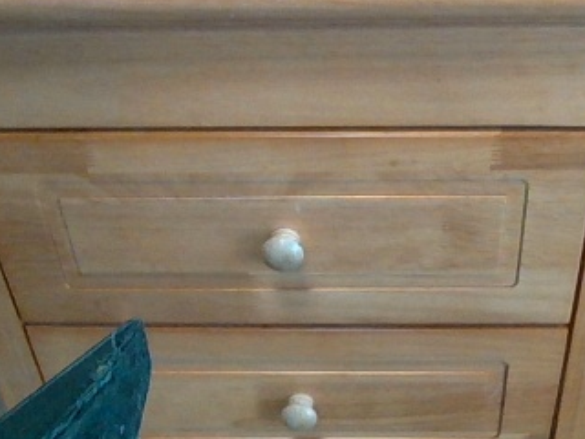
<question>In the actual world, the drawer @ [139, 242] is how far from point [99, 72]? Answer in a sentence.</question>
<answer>The distance of the drawer @ [139, 242] from point [99, 72] is about 4.5 in.</answer>
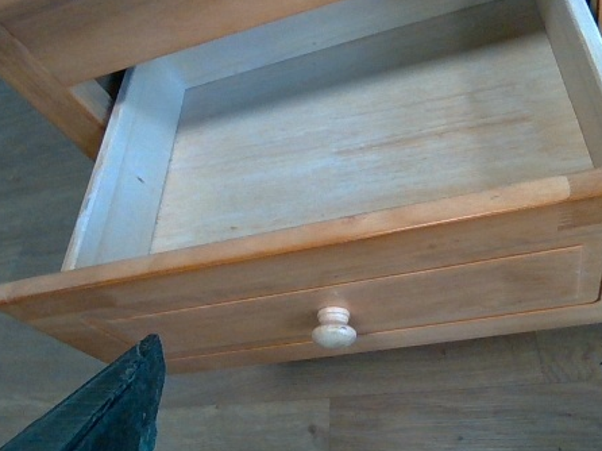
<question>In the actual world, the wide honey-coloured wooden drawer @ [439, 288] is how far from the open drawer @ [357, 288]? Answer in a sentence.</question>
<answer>The distance of the wide honey-coloured wooden drawer @ [439, 288] from the open drawer @ [357, 288] is about 1.7 in.</answer>
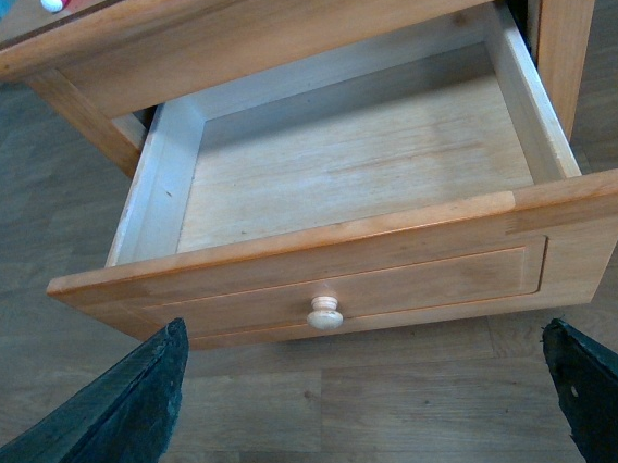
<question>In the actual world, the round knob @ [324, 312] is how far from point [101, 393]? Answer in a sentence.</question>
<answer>The distance of the round knob @ [324, 312] from point [101, 393] is about 8.9 in.</answer>
